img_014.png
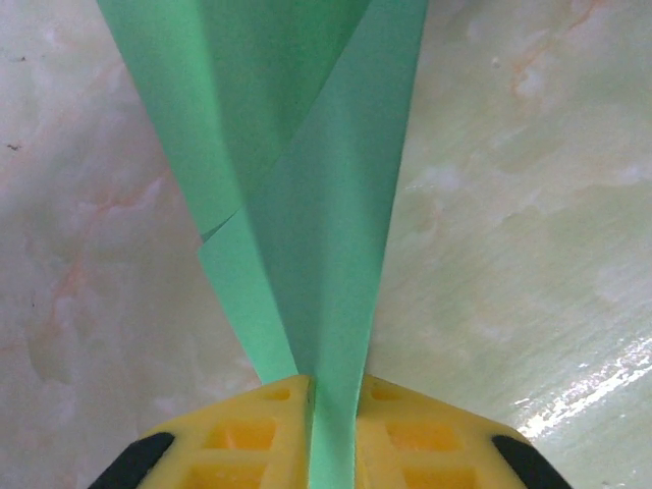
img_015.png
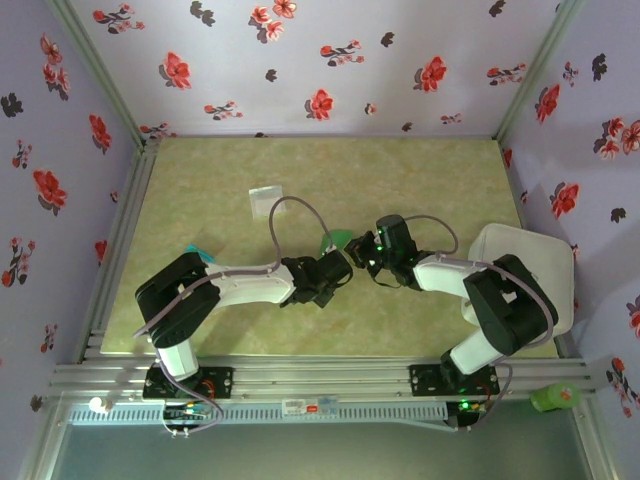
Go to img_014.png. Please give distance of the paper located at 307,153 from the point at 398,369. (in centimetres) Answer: 6.4
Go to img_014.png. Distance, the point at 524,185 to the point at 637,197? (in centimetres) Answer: 2.6
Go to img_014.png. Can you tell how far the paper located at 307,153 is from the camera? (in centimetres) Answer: 11.2
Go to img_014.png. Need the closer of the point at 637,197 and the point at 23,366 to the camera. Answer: point at 637,197
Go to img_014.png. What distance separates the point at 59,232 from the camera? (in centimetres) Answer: 13.1
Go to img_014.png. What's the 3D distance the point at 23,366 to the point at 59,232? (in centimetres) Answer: 4.7
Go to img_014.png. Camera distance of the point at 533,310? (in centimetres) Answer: 10.0
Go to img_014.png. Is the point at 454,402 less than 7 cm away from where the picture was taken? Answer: no
